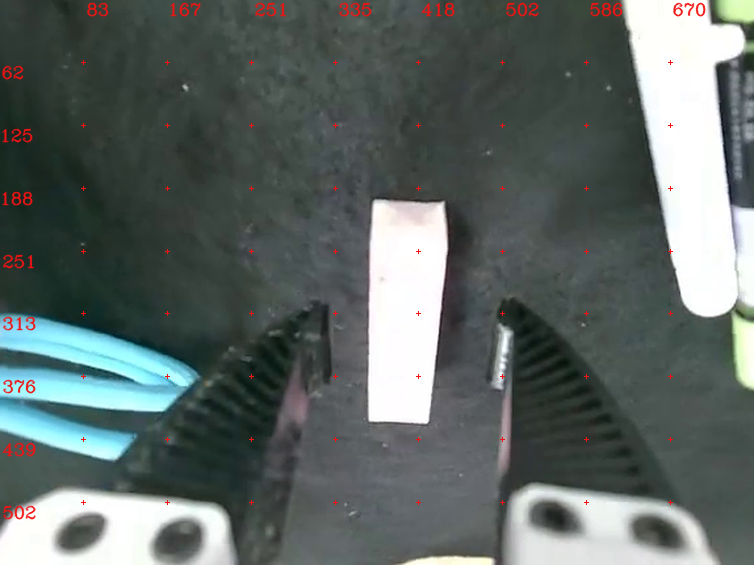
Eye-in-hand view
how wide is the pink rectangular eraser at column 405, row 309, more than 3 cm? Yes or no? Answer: No.
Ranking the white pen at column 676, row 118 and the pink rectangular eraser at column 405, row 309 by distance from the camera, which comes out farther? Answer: The pink rectangular eraser.
